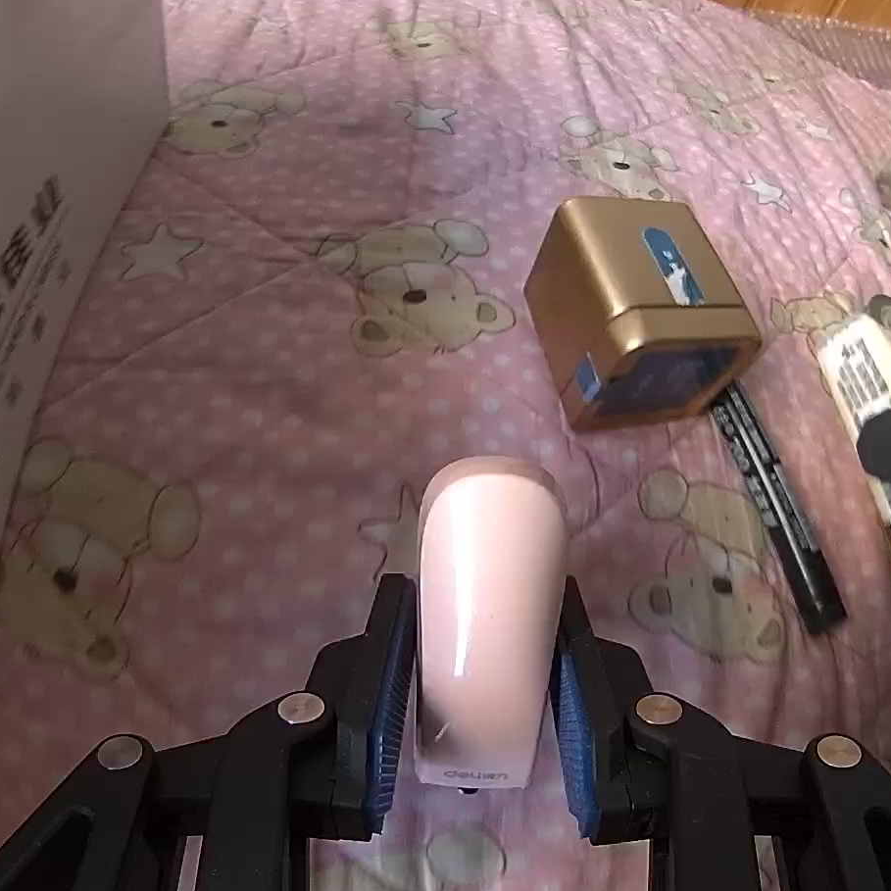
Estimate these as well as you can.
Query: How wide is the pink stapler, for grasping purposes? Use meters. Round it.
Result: 0.02 m.
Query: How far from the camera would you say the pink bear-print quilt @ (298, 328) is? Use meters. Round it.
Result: 0.17 m.
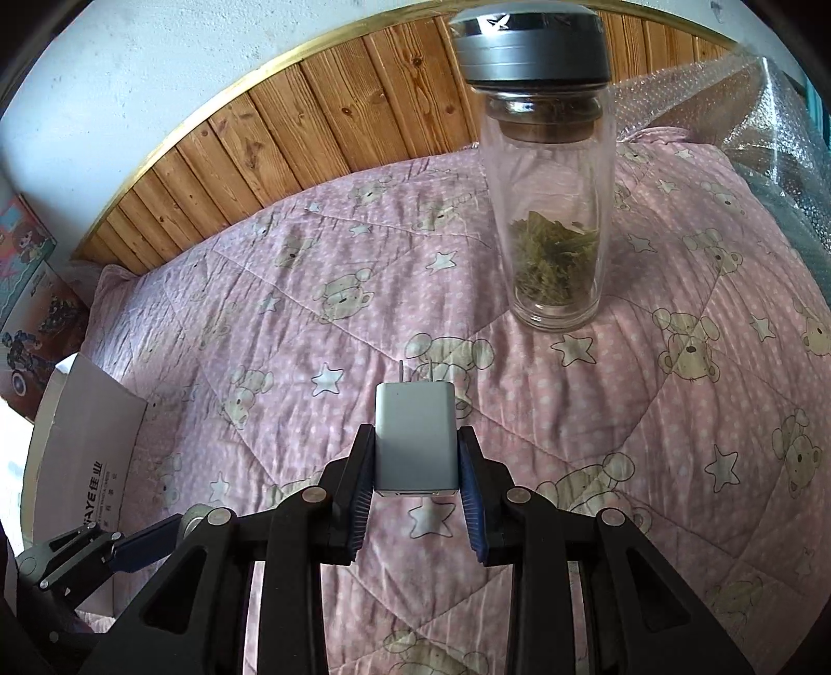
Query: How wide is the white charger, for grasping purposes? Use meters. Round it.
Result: 0.03 m.
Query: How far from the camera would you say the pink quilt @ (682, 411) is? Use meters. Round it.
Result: 0.14 m.
